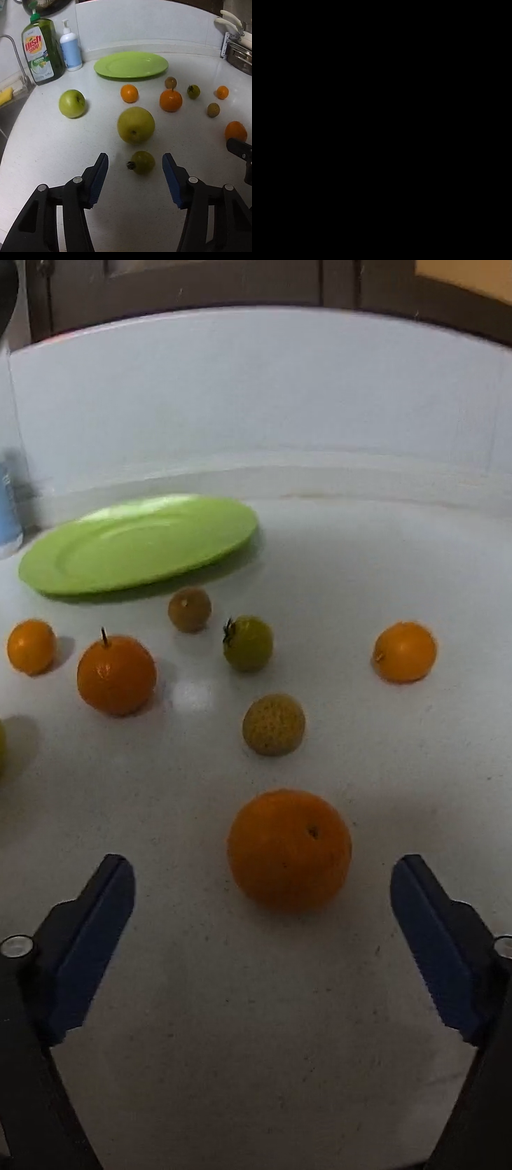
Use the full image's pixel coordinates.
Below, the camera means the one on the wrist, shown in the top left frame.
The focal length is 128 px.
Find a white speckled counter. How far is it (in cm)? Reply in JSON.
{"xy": [53, 148], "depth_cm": 17.1}
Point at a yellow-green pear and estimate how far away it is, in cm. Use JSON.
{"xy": [136, 125], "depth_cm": 14.9}
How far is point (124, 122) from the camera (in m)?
0.152
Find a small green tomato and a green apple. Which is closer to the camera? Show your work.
Small green tomato: pixel (143, 162), depth ≈ 13.5 cm
Green apple: pixel (72, 103), depth ≈ 18.9 cm
Depths: 13.5 < 18.9
Answer: small green tomato
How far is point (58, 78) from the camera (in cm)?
34.8
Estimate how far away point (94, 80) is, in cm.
31.5
